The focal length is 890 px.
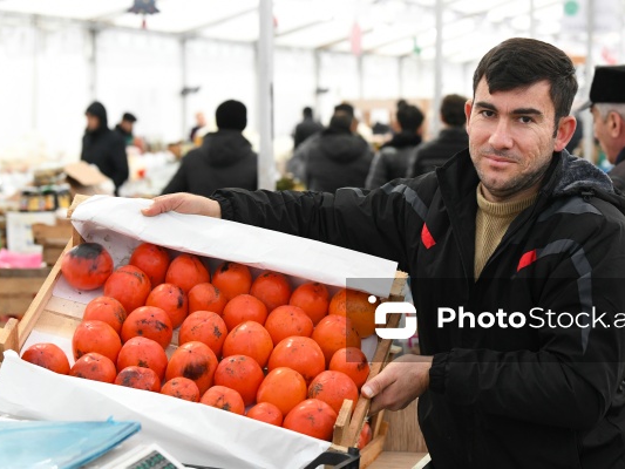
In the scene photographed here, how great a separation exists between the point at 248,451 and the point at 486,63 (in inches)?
38.5

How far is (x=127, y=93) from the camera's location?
46.6ft

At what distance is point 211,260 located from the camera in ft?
7.84

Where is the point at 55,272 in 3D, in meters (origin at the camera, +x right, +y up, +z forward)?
(-0.66, -0.10, 2.31)

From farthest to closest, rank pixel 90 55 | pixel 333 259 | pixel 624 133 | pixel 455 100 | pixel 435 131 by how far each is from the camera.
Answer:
pixel 90 55
pixel 435 131
pixel 455 100
pixel 624 133
pixel 333 259

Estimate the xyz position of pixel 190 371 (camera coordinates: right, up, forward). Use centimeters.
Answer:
(-28, -31, 203)

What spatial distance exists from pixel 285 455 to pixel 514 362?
1.69 feet

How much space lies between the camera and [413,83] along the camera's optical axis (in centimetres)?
2519

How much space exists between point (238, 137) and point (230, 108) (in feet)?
0.63

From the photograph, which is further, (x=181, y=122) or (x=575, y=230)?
(x=181, y=122)

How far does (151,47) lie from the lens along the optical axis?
14.5m

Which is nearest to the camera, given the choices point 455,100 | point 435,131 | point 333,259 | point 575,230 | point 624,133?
point 575,230

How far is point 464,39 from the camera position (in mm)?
25490

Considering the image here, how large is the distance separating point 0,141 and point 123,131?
159 centimetres

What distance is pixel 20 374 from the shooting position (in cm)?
198

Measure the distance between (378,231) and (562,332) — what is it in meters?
0.65

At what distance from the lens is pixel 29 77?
40.8ft

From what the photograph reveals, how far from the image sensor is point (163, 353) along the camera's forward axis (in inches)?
82.7

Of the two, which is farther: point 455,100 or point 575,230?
point 455,100

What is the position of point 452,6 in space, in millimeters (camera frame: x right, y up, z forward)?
(3372, 5511, 21543)

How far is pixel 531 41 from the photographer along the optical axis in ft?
6.24

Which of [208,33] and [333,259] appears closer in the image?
[333,259]

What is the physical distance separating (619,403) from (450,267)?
0.49 m
